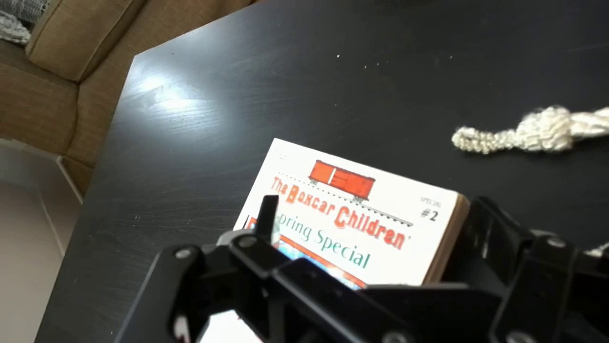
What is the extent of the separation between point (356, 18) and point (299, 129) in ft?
0.342

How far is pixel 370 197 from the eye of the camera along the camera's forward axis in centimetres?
18.4

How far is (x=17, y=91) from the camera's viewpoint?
3.076ft

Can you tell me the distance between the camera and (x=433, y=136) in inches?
8.64

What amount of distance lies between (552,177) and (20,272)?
3.821ft

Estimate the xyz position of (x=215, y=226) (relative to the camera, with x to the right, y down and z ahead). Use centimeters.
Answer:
(-8.2, 4.9, 31.2)

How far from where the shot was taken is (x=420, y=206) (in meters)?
0.165

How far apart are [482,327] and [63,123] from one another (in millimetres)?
1227

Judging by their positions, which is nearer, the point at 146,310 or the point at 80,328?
the point at 146,310

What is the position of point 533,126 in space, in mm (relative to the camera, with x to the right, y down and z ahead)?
(113, -23, 175)

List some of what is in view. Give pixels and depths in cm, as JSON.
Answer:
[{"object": "table", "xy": [286, 90], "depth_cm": 31.5}, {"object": "top book", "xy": [352, 221], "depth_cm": 18.7}]

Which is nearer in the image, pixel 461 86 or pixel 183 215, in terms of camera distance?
pixel 461 86

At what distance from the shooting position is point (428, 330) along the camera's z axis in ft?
0.269

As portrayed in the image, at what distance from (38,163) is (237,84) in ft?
5.981

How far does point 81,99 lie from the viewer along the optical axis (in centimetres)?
104.5

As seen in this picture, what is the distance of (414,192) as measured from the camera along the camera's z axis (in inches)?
6.70

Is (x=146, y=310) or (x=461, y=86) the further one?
(x=461, y=86)

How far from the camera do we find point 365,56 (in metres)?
0.273
